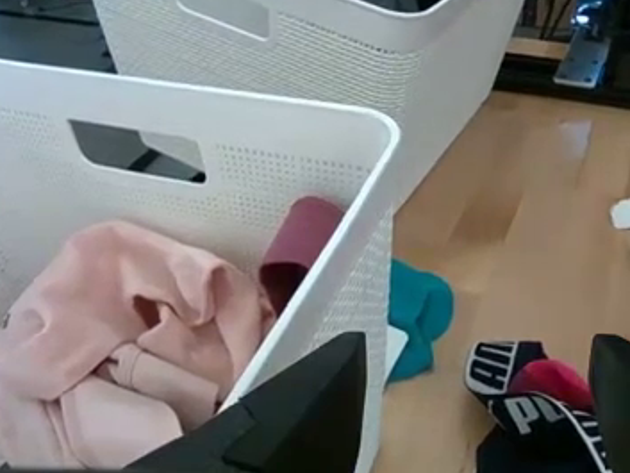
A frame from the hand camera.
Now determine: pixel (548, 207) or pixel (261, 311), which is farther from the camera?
pixel (548, 207)

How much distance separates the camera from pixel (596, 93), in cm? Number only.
64.5

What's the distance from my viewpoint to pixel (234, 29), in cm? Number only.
42.1

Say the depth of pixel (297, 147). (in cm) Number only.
25.8

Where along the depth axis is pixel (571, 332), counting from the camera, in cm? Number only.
39.9

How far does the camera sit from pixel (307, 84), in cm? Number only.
41.6

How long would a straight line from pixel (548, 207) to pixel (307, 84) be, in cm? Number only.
25.4

